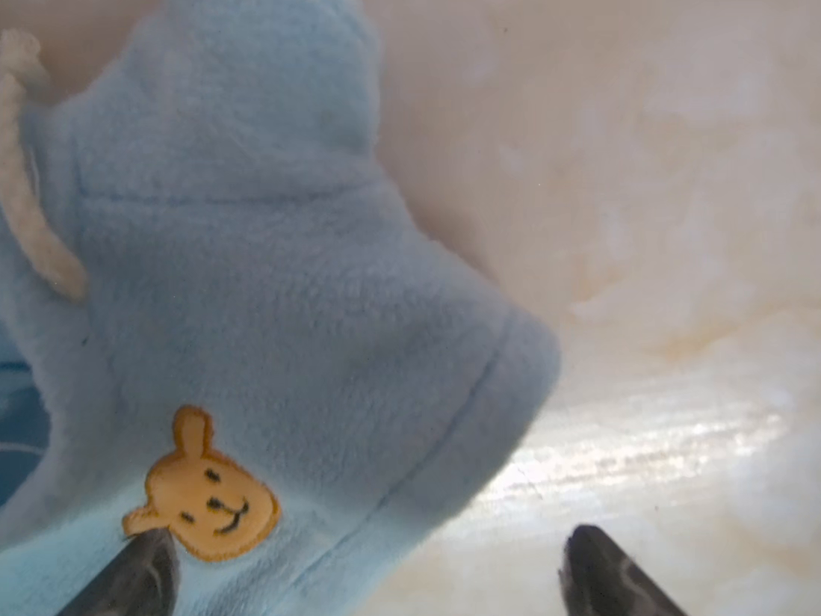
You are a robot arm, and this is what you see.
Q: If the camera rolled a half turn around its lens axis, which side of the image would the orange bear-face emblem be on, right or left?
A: right
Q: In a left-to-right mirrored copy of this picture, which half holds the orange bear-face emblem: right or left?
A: right
